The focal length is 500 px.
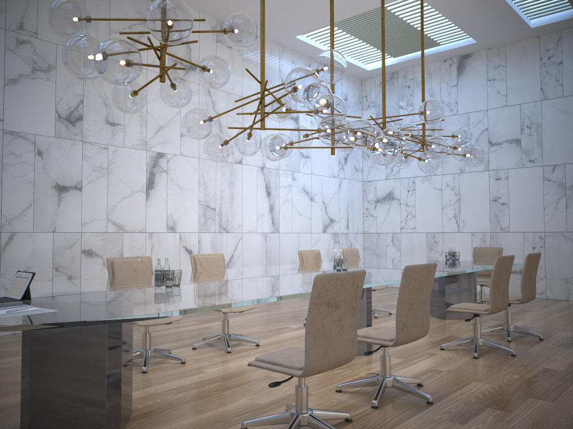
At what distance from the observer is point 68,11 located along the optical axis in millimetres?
3372

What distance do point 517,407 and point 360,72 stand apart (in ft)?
30.7

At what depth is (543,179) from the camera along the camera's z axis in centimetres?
937

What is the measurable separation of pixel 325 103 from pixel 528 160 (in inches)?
277

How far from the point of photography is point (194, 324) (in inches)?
263

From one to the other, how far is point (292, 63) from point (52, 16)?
23.8 feet

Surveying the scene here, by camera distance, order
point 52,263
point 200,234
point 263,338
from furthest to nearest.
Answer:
point 200,234 > point 52,263 > point 263,338

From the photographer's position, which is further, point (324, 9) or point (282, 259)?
point (282, 259)

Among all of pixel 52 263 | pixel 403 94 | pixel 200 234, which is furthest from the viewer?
pixel 403 94

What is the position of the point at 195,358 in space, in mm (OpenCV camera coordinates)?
(-887, 1410, 4838)

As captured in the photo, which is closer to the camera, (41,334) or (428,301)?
(41,334)

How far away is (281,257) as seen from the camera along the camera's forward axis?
9752 millimetres

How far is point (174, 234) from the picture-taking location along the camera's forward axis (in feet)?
25.9

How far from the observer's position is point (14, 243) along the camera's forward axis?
6.11 meters

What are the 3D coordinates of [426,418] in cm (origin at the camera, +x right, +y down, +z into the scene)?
(92, 134, 326)

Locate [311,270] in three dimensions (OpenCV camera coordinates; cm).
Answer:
(27, 59, 525)

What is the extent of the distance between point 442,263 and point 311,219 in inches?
176

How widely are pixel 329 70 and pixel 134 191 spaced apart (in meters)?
4.29

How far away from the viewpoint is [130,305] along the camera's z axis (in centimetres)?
263

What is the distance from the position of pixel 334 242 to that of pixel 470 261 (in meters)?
4.43

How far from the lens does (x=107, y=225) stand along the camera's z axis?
704 cm

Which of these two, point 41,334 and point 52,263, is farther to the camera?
point 52,263

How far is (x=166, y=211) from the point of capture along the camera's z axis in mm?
7783
